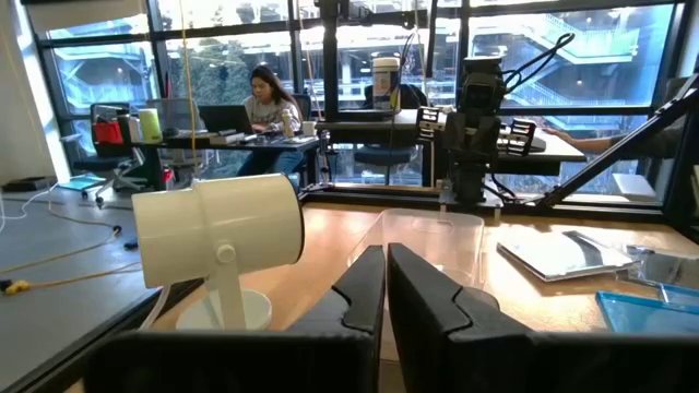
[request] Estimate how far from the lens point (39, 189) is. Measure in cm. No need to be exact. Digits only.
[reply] 384
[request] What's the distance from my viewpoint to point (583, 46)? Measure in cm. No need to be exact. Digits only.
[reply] 300
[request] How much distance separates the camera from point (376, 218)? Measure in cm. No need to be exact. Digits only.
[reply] 70
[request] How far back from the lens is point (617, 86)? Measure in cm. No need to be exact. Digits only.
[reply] 302
